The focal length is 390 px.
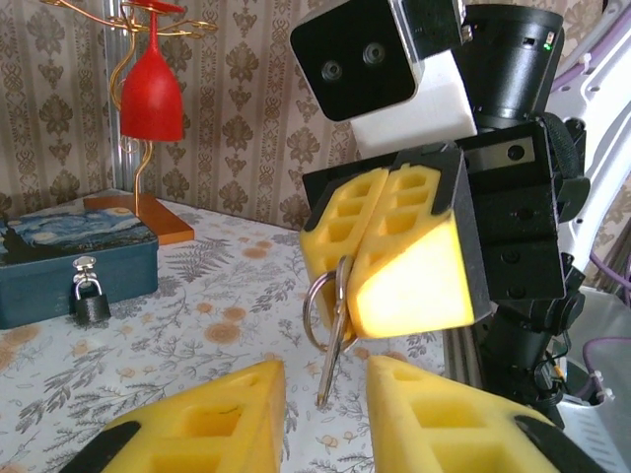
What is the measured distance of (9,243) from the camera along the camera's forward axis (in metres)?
0.41

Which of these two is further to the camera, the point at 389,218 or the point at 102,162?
the point at 102,162

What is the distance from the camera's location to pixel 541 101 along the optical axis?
0.21 metres

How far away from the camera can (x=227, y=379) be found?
80 mm

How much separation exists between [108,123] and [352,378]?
2.429 ft

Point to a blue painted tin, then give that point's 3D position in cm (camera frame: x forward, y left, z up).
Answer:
(59, 261), at (40.2, 27.4, -2.6)

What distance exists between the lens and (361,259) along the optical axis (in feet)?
0.34

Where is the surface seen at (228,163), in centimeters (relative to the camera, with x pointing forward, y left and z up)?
(80.7, 19.1, 15.6)

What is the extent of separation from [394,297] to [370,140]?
0.09 metres

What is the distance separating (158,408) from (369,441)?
1.024 feet

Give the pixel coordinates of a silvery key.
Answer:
(330, 340)

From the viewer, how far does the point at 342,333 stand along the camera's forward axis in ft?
0.32

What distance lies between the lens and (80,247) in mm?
425

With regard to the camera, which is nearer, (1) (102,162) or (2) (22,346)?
(2) (22,346)

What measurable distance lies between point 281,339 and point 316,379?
7.2cm

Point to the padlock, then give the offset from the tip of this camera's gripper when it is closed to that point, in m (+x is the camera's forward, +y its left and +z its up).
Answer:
(91, 301), offset (0.325, 0.252, -0.036)

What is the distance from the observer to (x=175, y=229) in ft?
2.11

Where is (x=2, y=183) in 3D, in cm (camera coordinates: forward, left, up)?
(61.7, 51.4, 8.7)

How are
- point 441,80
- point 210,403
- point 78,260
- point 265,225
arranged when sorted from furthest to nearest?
point 265,225 → point 78,260 → point 441,80 → point 210,403

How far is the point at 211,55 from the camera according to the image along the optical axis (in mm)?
738
